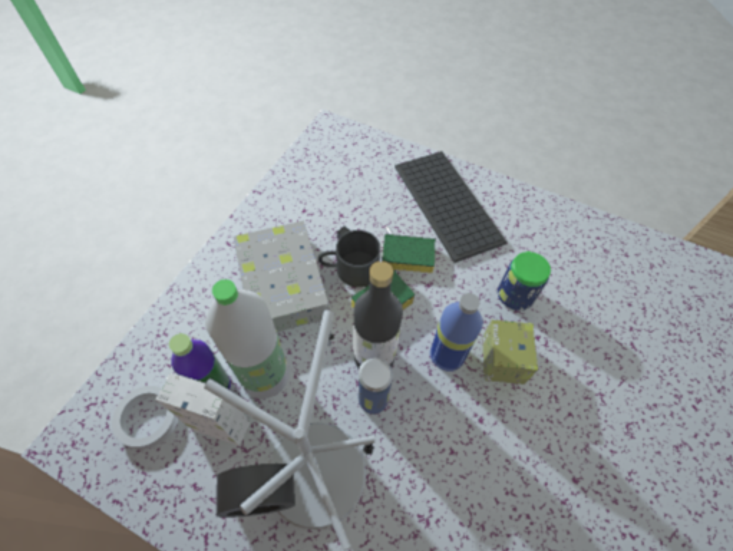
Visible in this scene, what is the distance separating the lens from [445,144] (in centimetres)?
211.4

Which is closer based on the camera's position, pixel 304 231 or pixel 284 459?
pixel 284 459

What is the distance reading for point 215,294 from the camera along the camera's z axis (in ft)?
1.908

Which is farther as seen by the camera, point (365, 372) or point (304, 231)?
point (304, 231)

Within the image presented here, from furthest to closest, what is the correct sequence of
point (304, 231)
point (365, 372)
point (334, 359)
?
1. point (304, 231)
2. point (334, 359)
3. point (365, 372)

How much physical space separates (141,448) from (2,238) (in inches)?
59.65

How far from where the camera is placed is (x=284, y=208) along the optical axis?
105.7cm

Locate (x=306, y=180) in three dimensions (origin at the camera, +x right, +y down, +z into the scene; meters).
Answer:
(-0.143, -0.227, 1.104)

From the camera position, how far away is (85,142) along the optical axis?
6.824 ft

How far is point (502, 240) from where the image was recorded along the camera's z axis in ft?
3.290

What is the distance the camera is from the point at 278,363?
2.490 ft

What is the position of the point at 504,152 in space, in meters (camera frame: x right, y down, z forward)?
(0.621, -0.553, 2.092)

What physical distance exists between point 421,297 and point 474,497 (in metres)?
0.370

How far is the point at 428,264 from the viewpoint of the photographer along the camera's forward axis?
3.105ft

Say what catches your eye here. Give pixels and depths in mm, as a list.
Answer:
- box [202,409]: 646 mm

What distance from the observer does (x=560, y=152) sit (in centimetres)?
209.8

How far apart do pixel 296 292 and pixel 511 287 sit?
0.404 m

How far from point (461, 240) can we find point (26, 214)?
5.875 feet
